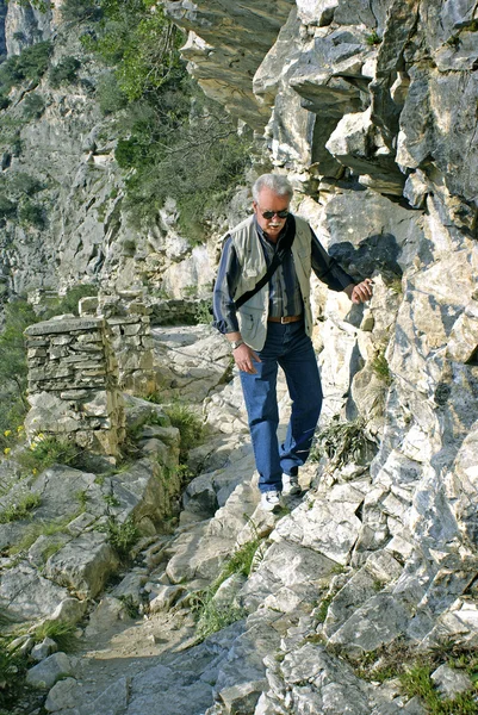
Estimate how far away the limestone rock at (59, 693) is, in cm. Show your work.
Edges: (59, 680), (59, 711)
Actual size ≈ 17.9 cm
Apparent size = 711 − 680 = 31 px
Focal length ≈ 670 px
Depth = focal length × actual size ÷ apparent size = 670 × 17.9 ÷ 31 = 386.9 cm
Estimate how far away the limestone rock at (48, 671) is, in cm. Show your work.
Edges: (28, 683), (71, 658)
Actual size ≈ 30.1 cm
Apparent size = √((71 − 28)² + (683 − 658)²) = 50 px
Depth = focal length × actual size ÷ apparent size = 670 × 30.1 ÷ 50 = 403.3 cm
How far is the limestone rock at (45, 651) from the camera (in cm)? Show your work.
Edges: (31, 658), (55, 641)
Actual size ≈ 18.9 cm
Apparent size = √((55 − 31)² + (658 − 641)²) = 29 px
Depth = focal length × actual size ÷ apparent size = 670 × 18.9 ÷ 29 = 436.7 cm
